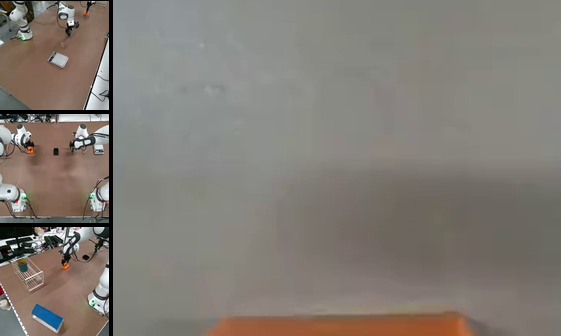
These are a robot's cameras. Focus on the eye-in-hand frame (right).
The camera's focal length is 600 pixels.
- depth to pixel x=303, y=272: 17.7 cm
- camera range to pixel x=294, y=70: 17.6 cm
- real distance pixel x=547, y=176 to pixel x=505, y=151: 1.5 cm
